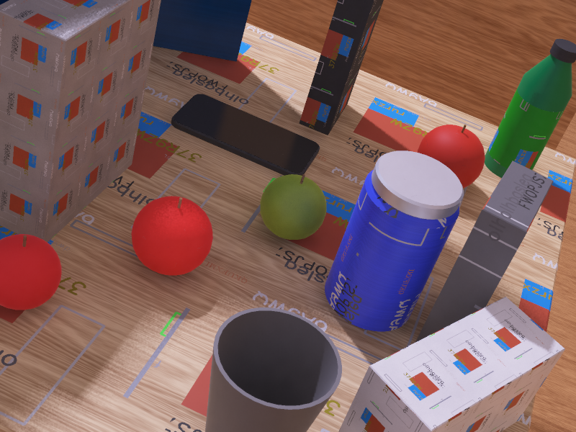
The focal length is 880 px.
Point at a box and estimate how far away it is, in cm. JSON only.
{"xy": [458, 376], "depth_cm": 64.6}
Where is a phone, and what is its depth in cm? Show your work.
Pixel: (245, 135)
Edge pixels: (181, 108), (310, 163)
Span in pixels = sqrt((310 - 181)^2 + (163 - 108)^2) = 140 px
Real span: about 15.8 cm
Depth = focal length * real span / span in pixels = 880 * 15.8 / 140 = 99.3 cm
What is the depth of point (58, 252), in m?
0.774
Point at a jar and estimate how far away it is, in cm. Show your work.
Pixel: (393, 240)
Edge pixels: (352, 324), (431, 157)
Span in pixels = sqrt((431 - 352)^2 + (324 - 157)^2) = 185 px
Real span: about 16.4 cm
Depth = focal length * real span / span in pixels = 880 * 16.4 / 185 = 78.0 cm
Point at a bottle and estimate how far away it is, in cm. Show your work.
Pixel: (533, 111)
Edge pixels: (513, 98), (558, 120)
Span in pixels = sqrt((558 - 513)^2 + (120 - 98)^2) = 50 px
Real span: about 5.7 cm
Depth = focal length * real span / span in pixels = 880 * 5.7 / 50 = 100.3 cm
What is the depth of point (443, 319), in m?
0.765
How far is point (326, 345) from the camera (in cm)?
63.0
